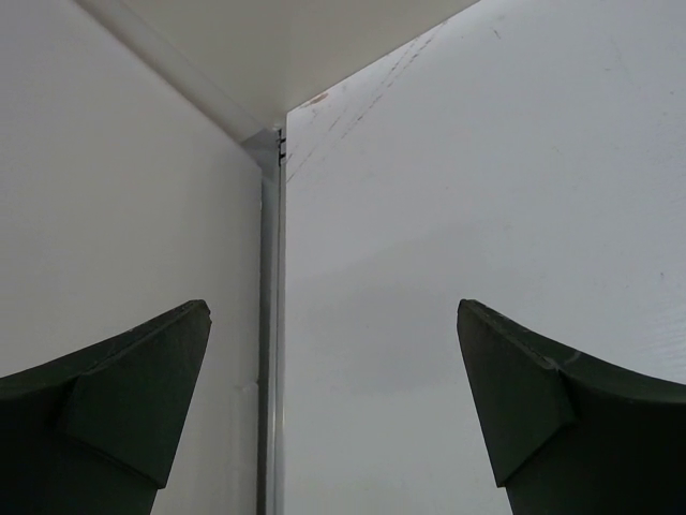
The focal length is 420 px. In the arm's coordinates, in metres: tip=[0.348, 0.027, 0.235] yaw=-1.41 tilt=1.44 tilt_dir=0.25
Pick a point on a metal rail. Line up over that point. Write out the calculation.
Metal rail: pixel (270, 322)
Going straight down, the gripper lands at: (500, 408)
Offset right in the picture ≈ -0.263 m
Offset up in the picture ≈ 0.135 m
Picture right, in the arm's axes = (cos(yaw), sin(yaw)) = (cos(-1.41), sin(-1.41)) = (0.160, -0.987)
Picture up, in the arm's axes = (-sin(yaw), cos(yaw)) = (0.987, 0.160)
Move = offset right · picture right + offset up · picture up = -0.263 · (0.160, -0.987) + 0.135 · (0.987, 0.160) = (0.091, 0.281) m
Goal = tip + move = (0.348, 0.027) + (0.091, 0.281) = (0.439, 0.308) m
Distance to move = √(0.091² + 0.281²) = 0.295 m
Lined up to begin with (within 0.02 m)? 0.295 ≥ 0.02, so no
